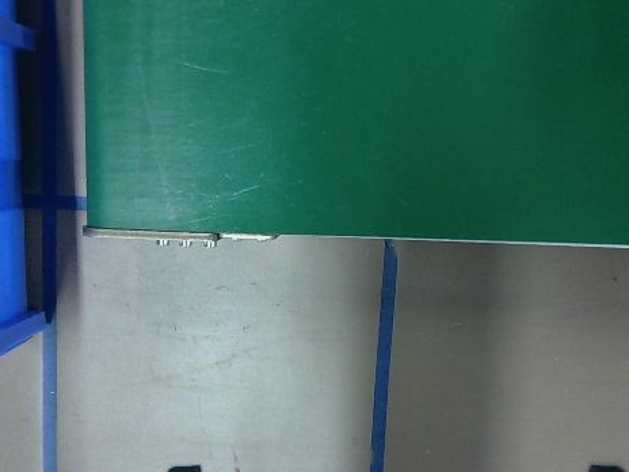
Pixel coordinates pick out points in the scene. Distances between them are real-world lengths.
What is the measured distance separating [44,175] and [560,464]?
1.394 feet

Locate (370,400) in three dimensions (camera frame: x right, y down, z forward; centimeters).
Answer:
(4.1, 12.0, 45.4)

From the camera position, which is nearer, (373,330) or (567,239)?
(567,239)

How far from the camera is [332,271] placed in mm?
445

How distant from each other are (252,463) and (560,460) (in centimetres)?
22.8

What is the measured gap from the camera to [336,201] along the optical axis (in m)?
0.370

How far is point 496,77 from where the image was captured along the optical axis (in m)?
0.359

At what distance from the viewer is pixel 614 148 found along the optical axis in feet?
1.179

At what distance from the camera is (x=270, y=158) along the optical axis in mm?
370

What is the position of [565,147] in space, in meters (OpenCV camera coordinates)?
(0.147, -0.052, 0.361)

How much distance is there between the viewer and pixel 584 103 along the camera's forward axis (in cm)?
35.8

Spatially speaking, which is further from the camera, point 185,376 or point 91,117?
point 185,376

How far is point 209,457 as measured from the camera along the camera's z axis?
1.524ft

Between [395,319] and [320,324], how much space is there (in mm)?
54

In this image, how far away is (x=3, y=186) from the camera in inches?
16.56

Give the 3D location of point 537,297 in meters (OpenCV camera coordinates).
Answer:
(0.159, 0.044, 0.440)

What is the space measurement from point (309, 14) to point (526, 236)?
7.06 inches

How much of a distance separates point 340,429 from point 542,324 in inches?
6.50

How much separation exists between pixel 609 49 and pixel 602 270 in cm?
15.9

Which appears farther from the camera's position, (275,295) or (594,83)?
(275,295)

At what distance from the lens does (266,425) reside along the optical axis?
460 mm
